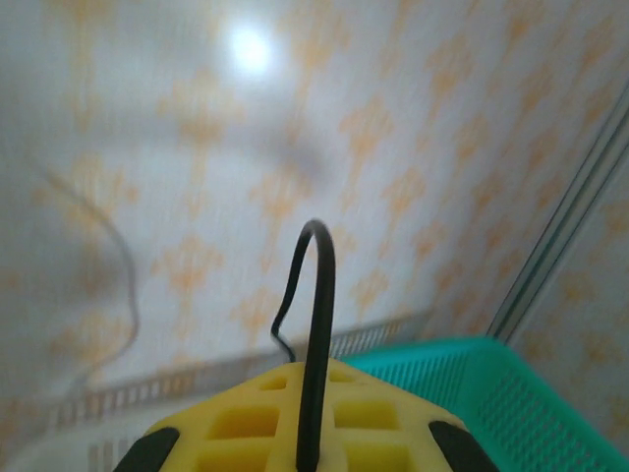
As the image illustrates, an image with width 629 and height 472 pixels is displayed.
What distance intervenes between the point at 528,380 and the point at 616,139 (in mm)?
344

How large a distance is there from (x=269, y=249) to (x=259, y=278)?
32 mm

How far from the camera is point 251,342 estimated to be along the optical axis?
397 millimetres

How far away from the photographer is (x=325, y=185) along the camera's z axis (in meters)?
0.34

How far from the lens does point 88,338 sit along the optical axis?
11.83 inches

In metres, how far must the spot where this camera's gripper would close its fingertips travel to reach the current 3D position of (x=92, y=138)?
0.21

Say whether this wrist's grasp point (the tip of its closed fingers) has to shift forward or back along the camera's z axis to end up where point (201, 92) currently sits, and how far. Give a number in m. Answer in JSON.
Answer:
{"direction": "forward", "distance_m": 0.157}

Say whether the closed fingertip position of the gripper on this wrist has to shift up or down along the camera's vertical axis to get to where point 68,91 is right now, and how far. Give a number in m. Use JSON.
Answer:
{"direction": "up", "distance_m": 0.116}

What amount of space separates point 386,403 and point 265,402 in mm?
22

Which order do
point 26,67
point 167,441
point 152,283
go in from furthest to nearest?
point 152,283 > point 26,67 > point 167,441

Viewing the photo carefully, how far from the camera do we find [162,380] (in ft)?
1.19

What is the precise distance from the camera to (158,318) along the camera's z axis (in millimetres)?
324

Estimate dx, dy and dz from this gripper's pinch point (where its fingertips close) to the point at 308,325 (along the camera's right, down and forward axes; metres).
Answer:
(-0.003, 0.064, 0.338)

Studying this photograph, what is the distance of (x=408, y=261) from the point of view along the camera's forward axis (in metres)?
0.47

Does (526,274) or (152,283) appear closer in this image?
(152,283)

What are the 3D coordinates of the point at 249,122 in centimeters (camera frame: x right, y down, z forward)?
(-4.4, -8.2, 27.7)

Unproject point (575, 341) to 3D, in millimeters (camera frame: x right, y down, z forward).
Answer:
(419, 165, 604)

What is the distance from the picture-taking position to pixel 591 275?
1.896 ft

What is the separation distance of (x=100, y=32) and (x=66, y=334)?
0.21 metres

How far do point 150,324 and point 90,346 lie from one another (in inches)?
1.83

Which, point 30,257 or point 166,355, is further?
point 166,355

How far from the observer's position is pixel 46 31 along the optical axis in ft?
0.65

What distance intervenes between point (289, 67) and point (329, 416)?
0.26 m

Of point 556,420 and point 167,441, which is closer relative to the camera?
point 167,441

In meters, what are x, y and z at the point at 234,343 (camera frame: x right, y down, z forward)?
(-0.075, 0.107, 0.386)

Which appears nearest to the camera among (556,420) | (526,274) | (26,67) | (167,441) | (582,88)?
(167,441)

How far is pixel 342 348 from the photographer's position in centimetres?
48.6
